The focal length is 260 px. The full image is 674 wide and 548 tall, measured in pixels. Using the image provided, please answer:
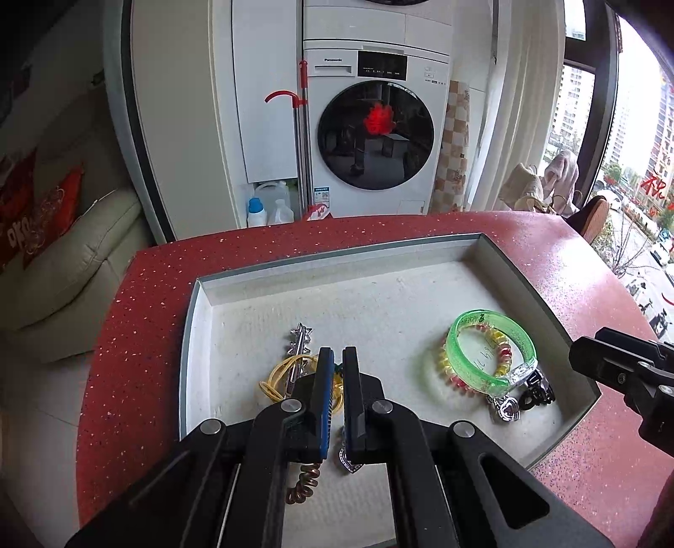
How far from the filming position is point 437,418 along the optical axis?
15.0 cm

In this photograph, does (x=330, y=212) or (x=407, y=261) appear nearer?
(x=407, y=261)

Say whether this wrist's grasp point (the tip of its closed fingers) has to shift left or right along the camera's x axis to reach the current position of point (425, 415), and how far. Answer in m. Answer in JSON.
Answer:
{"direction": "right", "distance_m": 0.057}

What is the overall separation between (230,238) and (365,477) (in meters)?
0.284

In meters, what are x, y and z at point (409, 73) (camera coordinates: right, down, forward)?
(0.266, -0.821, 0.718)

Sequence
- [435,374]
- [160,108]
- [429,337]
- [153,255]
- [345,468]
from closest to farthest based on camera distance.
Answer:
[345,468] < [435,374] < [429,337] < [153,255] < [160,108]

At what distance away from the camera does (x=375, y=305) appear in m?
0.220

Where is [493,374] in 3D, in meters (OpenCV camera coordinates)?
(0.119, 0.066, 0.168)

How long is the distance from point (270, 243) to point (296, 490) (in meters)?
0.247

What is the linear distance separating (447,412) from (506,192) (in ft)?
2.867

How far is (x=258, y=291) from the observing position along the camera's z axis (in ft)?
0.721

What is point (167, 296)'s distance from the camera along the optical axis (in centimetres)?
23.0

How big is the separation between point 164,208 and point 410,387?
911 millimetres

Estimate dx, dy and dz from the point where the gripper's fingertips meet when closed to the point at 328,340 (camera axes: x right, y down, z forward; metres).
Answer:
(-0.009, 0.005, 0.065)

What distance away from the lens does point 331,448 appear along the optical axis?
0.453 feet

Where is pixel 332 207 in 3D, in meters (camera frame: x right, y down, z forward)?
(-0.034, -0.362, 1.128)

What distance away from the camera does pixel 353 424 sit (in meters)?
0.072

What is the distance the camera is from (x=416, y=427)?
6.6 cm

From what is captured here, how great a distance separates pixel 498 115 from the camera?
30.03 inches

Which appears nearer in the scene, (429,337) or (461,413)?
(461,413)

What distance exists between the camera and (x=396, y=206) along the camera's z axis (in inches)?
45.92

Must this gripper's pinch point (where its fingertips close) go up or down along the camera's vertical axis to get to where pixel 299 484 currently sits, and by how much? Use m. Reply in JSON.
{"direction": "down", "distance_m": 0.070}

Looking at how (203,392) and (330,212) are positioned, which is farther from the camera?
(330,212)

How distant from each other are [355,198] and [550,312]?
3.404 feet

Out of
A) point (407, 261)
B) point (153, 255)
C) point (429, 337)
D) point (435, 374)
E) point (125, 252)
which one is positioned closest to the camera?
point (435, 374)

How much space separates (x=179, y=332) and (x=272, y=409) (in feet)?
0.579

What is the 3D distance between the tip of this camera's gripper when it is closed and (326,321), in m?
0.079
